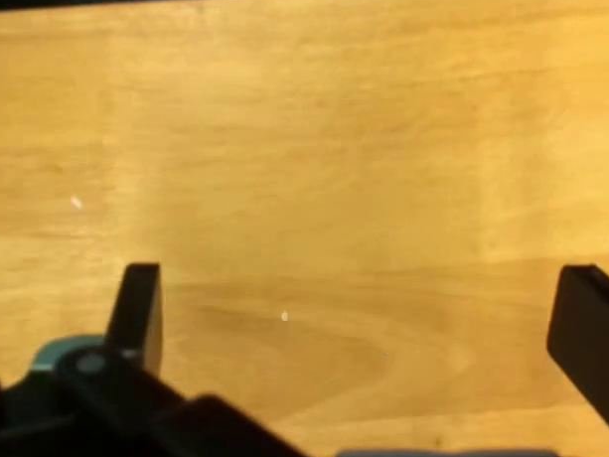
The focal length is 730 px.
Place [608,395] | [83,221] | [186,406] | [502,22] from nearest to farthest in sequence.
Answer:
[186,406] < [608,395] < [83,221] < [502,22]

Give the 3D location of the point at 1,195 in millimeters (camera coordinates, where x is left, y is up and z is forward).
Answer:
(152, 17, 353)

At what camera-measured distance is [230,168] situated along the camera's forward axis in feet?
1.202

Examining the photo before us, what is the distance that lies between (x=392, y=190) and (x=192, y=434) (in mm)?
297

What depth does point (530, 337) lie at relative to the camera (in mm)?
385

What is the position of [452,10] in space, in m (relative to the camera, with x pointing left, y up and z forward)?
(-0.074, 0.110, 0.379)

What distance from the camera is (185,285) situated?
14.35 inches

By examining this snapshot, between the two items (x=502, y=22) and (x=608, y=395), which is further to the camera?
(x=502, y=22)

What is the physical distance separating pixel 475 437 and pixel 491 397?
0.86 inches

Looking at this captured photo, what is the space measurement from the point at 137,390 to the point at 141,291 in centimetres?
3.5

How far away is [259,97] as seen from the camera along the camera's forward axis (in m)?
0.368

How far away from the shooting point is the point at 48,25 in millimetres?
355

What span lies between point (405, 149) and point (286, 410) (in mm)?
146

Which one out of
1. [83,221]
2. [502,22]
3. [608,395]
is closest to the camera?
[608,395]

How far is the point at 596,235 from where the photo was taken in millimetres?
388

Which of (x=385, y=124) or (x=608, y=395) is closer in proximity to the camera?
(x=608, y=395)

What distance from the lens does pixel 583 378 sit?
0.155 metres

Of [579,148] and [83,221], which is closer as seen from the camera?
[83,221]

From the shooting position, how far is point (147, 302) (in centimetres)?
13.3

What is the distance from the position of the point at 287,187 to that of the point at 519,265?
12.5 centimetres

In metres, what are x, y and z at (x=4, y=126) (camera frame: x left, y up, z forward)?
(0.150, 0.051, 0.353)

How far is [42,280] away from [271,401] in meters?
0.131

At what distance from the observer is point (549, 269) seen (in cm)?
38.6
